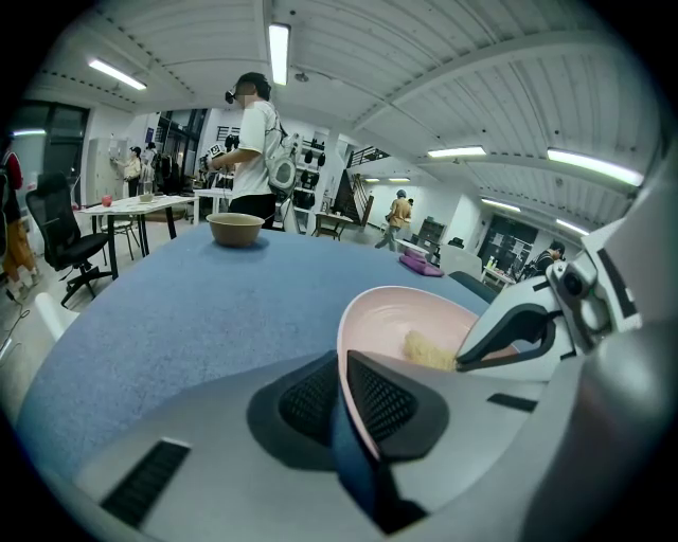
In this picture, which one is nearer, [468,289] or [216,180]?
[468,289]

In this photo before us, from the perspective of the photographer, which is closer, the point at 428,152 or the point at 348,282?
the point at 348,282

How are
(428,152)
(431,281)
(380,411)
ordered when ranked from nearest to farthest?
(380,411)
(431,281)
(428,152)

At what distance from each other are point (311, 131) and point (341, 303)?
174.74 inches

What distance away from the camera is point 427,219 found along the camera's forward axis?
389.7 cm

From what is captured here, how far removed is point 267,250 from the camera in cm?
30.2

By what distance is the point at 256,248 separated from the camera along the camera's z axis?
29.8cm

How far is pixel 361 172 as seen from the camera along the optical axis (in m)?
4.843

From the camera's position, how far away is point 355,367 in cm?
9.5

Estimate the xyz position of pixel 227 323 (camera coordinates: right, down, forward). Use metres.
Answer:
(-0.102, 0.049, 0.127)

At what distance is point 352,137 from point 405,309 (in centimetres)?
395.2

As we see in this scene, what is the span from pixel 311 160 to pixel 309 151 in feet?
0.582

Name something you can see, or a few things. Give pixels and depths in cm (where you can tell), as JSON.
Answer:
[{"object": "white shirt", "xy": [254, 137]}, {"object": "bowl", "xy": [234, 228], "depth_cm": 25.0}]

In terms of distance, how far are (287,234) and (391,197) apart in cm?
511.0

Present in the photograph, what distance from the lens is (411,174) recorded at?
13.325 feet

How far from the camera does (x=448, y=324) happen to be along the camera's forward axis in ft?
0.627

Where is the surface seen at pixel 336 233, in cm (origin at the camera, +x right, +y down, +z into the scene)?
(-0.9, -71.8, 298.2)

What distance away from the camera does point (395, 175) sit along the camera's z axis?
4.355 meters
